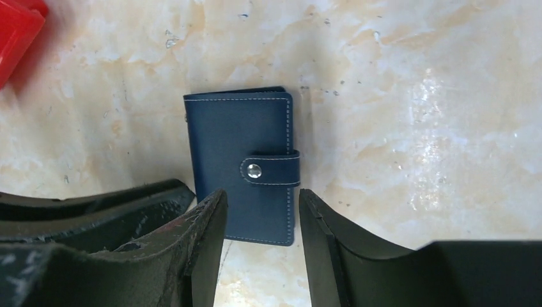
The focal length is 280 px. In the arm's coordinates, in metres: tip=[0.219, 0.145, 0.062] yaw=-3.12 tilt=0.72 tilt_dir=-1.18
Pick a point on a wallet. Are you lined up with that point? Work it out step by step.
Wallet: pixel (245, 156)
Spot straight below the gripper: (278, 178)
Error right in the picture ≈ -0.024 m
Error up in the picture ≈ 0.012 m
Picture right, in the arm's axes = (cos(yaw), sin(yaw)) = (cos(-3.12), sin(-3.12)) = (-1.000, -0.022)
Picture up, in the arm's axes = (-sin(yaw), cos(yaw)) = (0.022, -1.000)
Move = error right · picture right + error up · picture up = -0.024 · (-1.000, -0.022) + 0.012 · (0.022, -1.000) = (0.024, -0.011) m
Goal = tip + move = (0.219, 0.145) + (0.024, -0.011) = (0.243, 0.134) m
Distance to move = √(0.024² + (-0.011)²) = 0.026 m
Lined up (within 0.02 m)? 0.026 ≥ 0.02, so no
